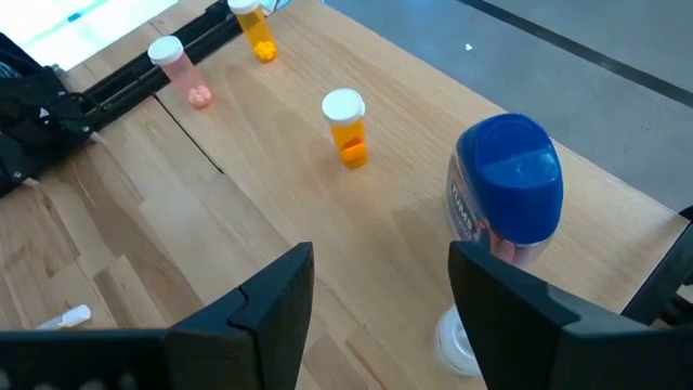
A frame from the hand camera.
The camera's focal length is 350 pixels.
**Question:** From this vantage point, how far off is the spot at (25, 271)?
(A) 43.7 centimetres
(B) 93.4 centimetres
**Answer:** (A) 43.7 centimetres

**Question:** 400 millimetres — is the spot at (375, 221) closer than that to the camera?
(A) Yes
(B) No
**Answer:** (A) Yes

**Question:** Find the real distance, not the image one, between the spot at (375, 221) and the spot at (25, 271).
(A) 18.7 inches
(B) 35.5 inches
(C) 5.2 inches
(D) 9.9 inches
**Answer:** (A) 18.7 inches

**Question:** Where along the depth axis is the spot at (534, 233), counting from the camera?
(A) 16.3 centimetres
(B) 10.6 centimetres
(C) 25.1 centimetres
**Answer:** (A) 16.3 centimetres

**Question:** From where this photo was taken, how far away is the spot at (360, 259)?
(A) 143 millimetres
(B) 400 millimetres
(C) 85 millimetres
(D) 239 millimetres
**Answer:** (D) 239 millimetres

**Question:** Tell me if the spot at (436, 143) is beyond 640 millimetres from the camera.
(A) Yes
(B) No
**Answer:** (B) No

